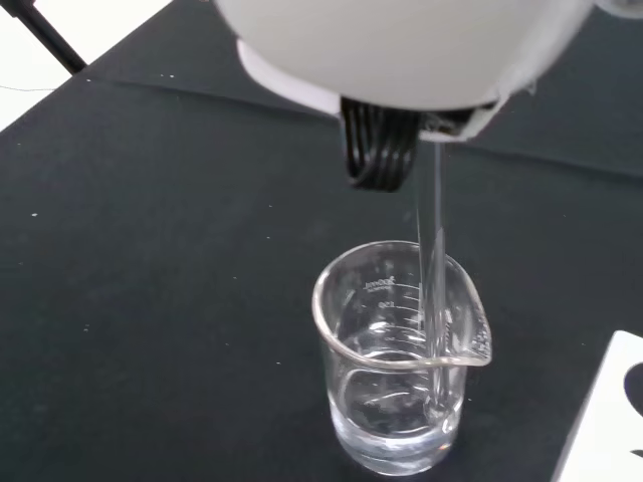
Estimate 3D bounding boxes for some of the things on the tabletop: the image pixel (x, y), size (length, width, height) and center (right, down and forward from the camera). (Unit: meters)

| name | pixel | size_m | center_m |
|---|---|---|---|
| clear glass beaker | [396, 408] | [0.066, 0.063, 0.098] | [0.034, 0.058, 0.284] |

